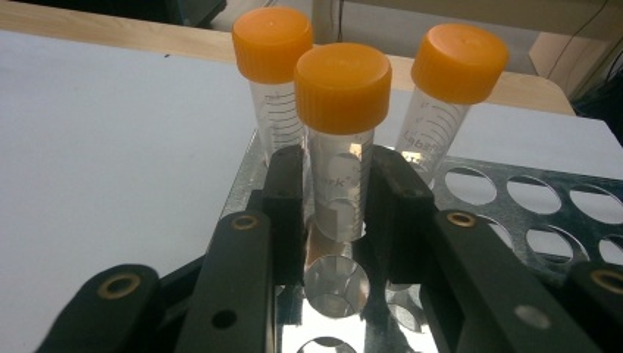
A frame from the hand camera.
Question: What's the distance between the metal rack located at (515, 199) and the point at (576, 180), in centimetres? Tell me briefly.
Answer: Looks like 3.0 centimetres.

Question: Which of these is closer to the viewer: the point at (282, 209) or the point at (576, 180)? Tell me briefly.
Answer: The point at (282, 209), I think.

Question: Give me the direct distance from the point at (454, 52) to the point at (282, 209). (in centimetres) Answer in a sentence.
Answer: The distance is about 5.4 centimetres.

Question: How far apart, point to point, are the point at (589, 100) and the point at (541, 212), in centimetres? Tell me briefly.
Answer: Looks like 124.3 centimetres.

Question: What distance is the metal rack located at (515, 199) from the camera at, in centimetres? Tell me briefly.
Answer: Roughly 11.8 centimetres from the viewpoint.

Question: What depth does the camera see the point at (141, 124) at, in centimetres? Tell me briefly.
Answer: 24.0 centimetres or so.

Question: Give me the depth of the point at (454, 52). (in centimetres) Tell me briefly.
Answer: About 7.4 centimetres.

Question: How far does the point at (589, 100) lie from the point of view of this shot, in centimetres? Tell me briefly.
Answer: About 101.6 centimetres from the camera.

